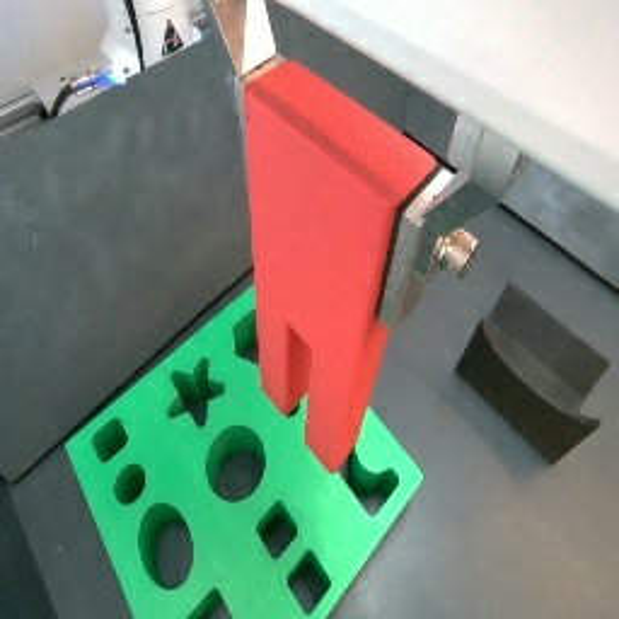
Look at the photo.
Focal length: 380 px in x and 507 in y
The surface at (593, 380) sits 16.0 inches from the camera.
Relative to the camera, the red block at (315, 267) sits at a depth of 5.7 inches.
The surface at (383, 414) sits 16.2 inches from the camera.
Along the camera's viewing axis, the surface at (139, 431) is 13.6 inches out.
Seen from the camera, the surface at (545, 54) lies at a depth of 2.4 inches.
